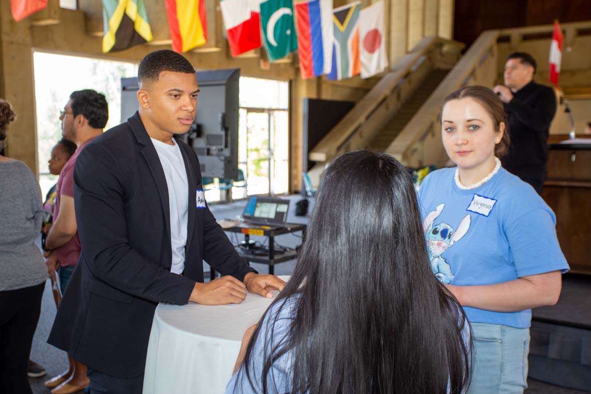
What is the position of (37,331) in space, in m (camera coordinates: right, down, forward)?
(-2.05, 1.07, 4.05)

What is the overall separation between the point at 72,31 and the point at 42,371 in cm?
639

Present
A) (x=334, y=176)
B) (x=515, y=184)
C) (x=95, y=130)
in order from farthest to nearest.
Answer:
(x=95, y=130) → (x=515, y=184) → (x=334, y=176)

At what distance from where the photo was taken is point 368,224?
2.72 ft

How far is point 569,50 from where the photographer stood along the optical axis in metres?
12.9

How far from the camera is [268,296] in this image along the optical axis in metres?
1.68

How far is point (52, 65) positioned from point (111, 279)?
7.63 metres

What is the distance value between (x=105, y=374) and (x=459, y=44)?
15222 millimetres

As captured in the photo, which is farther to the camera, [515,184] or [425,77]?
[425,77]

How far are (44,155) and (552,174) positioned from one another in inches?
280

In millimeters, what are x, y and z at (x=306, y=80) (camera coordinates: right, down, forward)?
(264, -2899, 12744)

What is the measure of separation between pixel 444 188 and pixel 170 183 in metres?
0.90

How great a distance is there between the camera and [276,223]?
4.35 meters

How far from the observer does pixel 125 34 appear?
6.94 metres

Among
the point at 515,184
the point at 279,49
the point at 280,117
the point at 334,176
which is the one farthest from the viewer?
the point at 280,117

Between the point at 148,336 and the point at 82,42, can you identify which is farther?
the point at 82,42

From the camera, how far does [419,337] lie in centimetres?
88

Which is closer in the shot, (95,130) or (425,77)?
(95,130)

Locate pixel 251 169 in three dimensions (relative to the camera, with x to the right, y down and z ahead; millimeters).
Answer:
(-1043, -641, 12139)

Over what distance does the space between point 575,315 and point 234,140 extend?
2.59 metres

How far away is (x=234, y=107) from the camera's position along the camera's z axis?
3.42m

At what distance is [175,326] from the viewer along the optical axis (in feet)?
4.65

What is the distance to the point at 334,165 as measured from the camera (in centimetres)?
88
